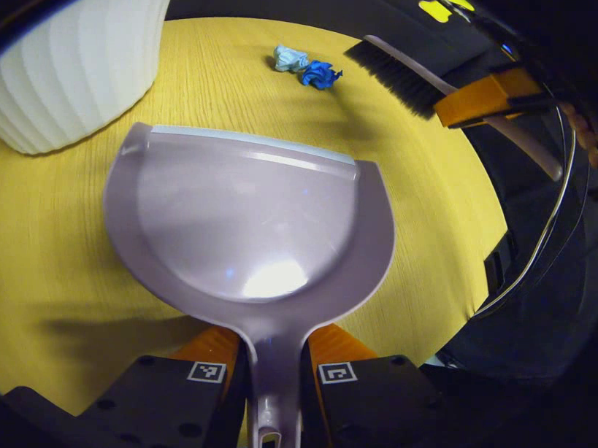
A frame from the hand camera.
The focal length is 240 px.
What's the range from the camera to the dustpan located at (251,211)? 15.7 cm.
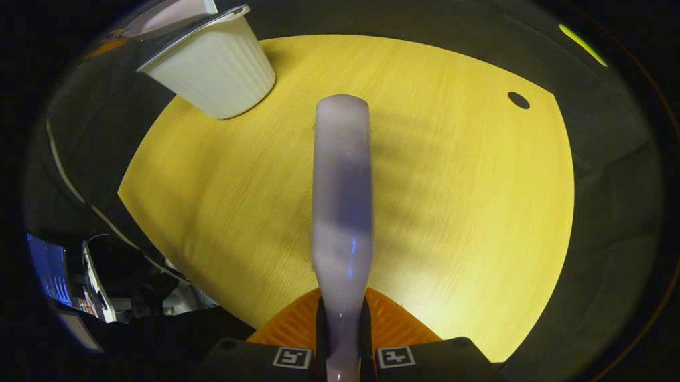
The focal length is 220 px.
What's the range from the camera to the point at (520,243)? 16.7 cm.
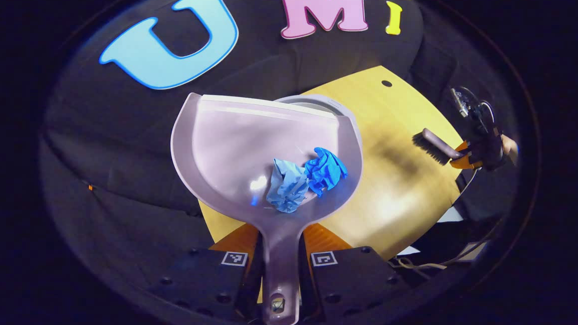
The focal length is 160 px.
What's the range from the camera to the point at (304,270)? 7.1 cm.
